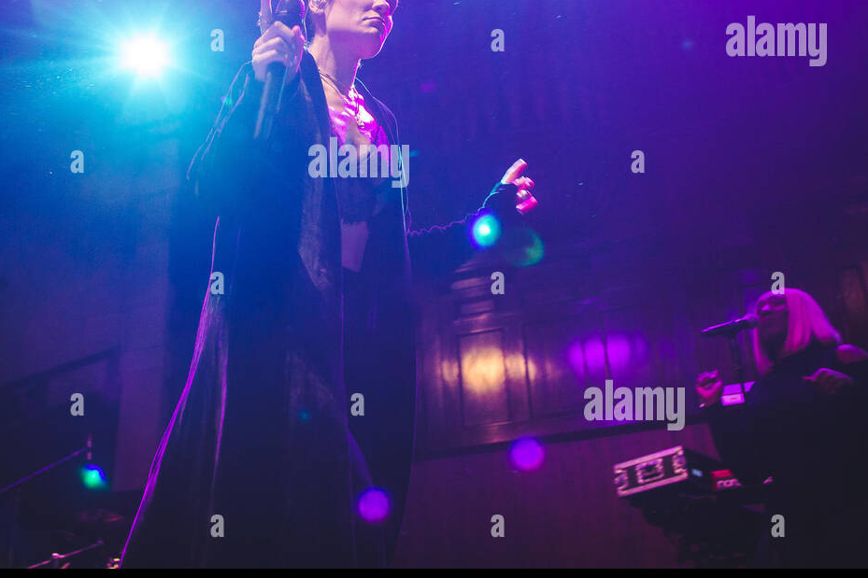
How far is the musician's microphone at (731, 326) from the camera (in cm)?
410.5
